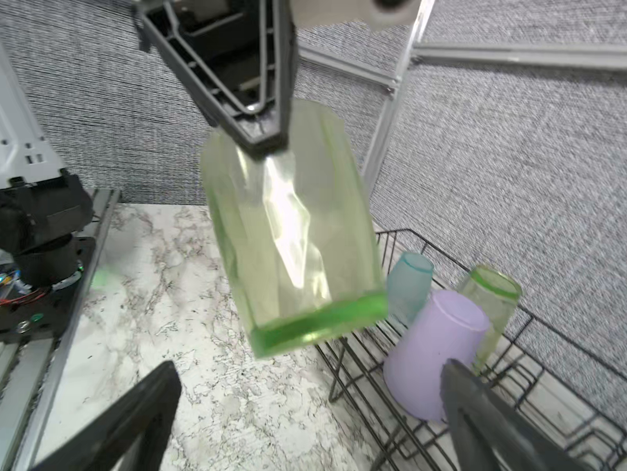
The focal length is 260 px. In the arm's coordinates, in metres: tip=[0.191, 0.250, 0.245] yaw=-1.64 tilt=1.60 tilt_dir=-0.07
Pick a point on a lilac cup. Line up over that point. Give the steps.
Lilac cup: pixel (446, 332)
Going straight down, the gripper lands: below the picture
Offset right in the picture: about 0.177 m
Offset up in the picture: about 0.143 m
Picture right, in the arm's axes = (cos(yaw), sin(yaw)) = (cos(-1.64), sin(-1.64)) = (-0.069, -0.998)
Picture up, in the arm's axes = (-sin(yaw), cos(yaw)) = (0.998, -0.069)
Move = offset right * picture right + offset up * picture up = 0.177 * (-0.069, -0.998) + 0.143 * (0.998, -0.069) = (0.131, -0.187) m
New position = tip + move = (0.191, 0.250) + (0.131, -0.187) = (0.322, 0.063) m
Length of the move = sqrt(0.131^2 + (-0.187)^2) = 0.228 m
Lined up before the move (within 0.02 m)? 0.228 >= 0.02, so no
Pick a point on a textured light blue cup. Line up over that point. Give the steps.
Textured light blue cup: pixel (409, 278)
Going straight down, the gripper lands: below the picture
Offset right in the picture: about 0.206 m
Offset up in the picture: about 0.286 m
Picture right, in the arm's axes = (cos(yaw), sin(yaw)) = (cos(-1.64), sin(-1.64)) = (-0.069, -0.998)
Picture up, in the arm's axes = (-sin(yaw), cos(yaw)) = (0.998, -0.069)
Move = offset right * picture right + offset up * picture up = 0.206 * (-0.069, -0.998) + 0.286 * (0.998, -0.069) = (0.271, -0.225) m
New position = tip + move = (0.191, 0.250) + (0.271, -0.225) = (0.462, 0.025) m
Length of the move = sqrt(0.271^2 + (-0.225)^2) = 0.352 m
Lined up before the move (within 0.02 m)? 0.352 >= 0.02, so no
